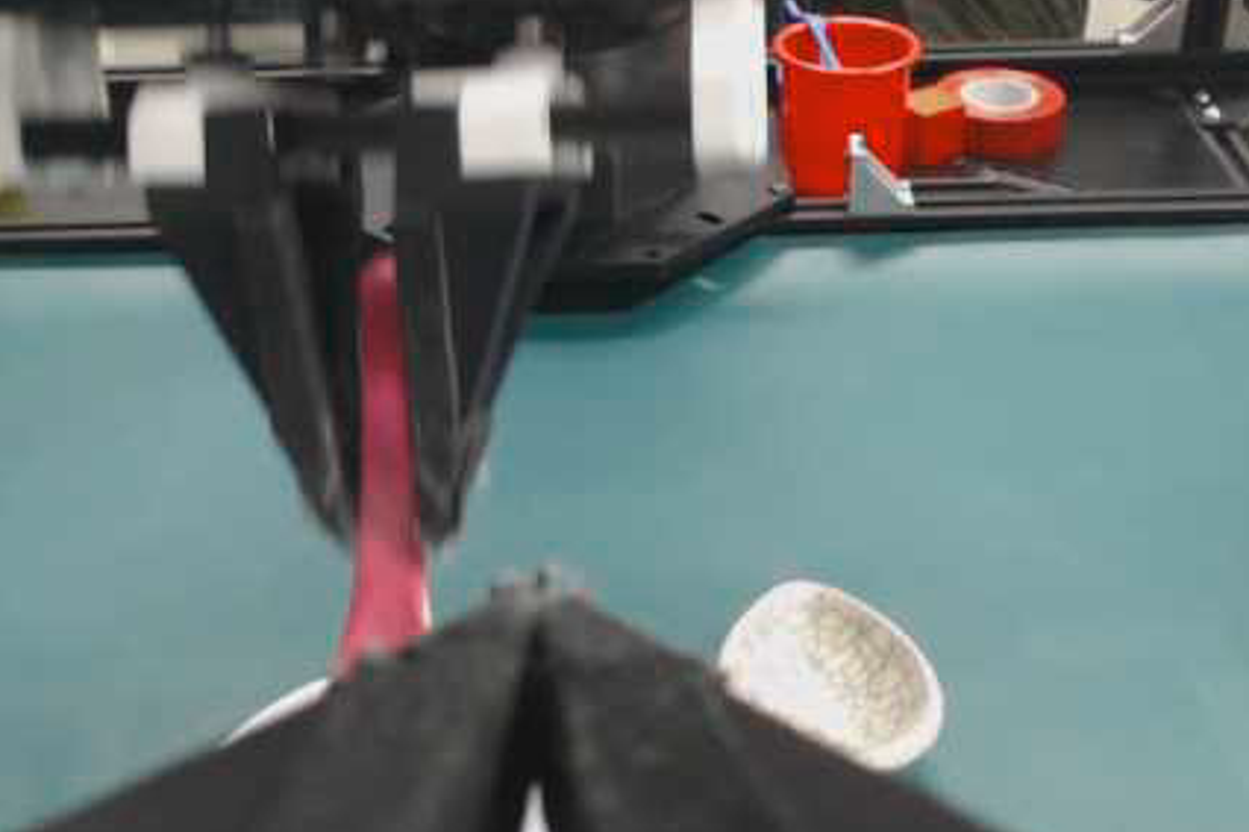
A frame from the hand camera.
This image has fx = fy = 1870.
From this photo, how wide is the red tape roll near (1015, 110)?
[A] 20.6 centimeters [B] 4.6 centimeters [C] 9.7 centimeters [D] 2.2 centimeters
B
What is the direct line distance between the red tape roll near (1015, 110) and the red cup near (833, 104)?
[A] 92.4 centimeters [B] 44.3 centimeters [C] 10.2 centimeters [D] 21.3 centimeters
C
